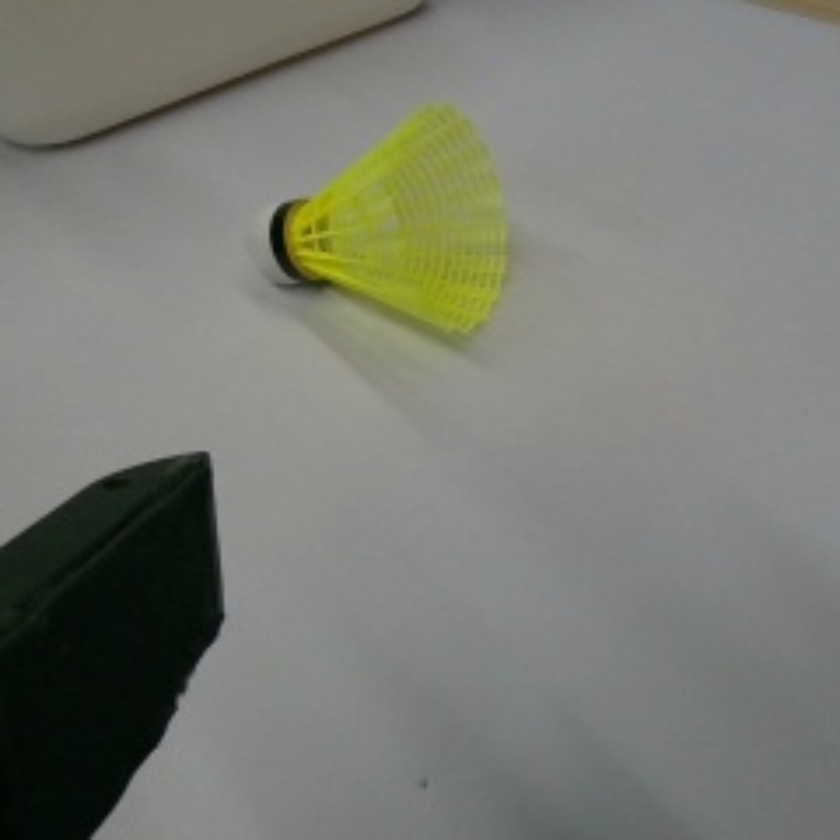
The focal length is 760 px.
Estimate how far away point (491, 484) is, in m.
0.198
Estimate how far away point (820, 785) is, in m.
0.144
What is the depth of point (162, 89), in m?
0.347
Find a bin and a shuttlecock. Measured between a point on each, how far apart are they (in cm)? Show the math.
Bin: at (124, 61), depth: about 32.9 cm
Shuttlecock: at (404, 218), depth: about 22.6 cm
Gap in the image plane: about 16.8 cm
Depth gap = 32.9 - 22.6 = 10.3 cm
Total distance = sqrt(gap in the image plane^2 + depth gap^2) = sqrt(16.8^2 + 10.3^2) = 19.7 cm
